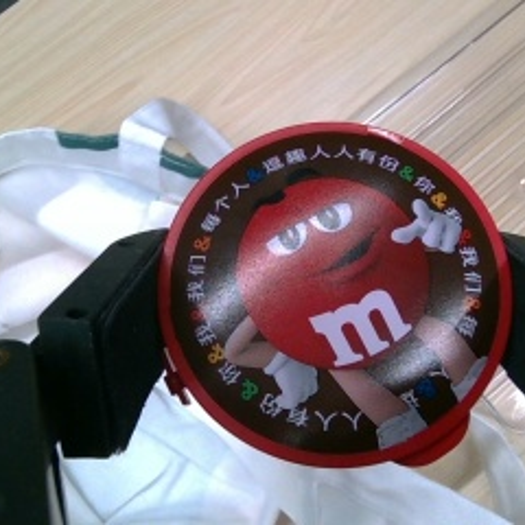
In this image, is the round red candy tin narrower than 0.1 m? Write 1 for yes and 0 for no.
1
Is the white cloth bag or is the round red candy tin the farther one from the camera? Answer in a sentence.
The white cloth bag, it's more distant.
